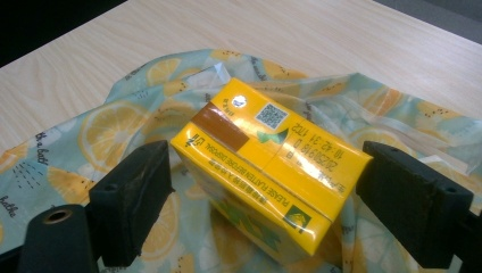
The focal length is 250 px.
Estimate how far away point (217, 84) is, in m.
0.185
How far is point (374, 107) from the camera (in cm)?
19.9
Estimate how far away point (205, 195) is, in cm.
17.2
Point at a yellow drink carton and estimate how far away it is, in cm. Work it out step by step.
Pixel: (276, 171)
Endpoints: (184, 127), (336, 215)
Span in the image = sqrt((336 - 184)^2 + (215 - 127)^2) = 176 px
Physical span: about 6.2 cm
Depth = focal length * physical span / span in the image = 250 * 6.2 / 176 = 8.8 cm
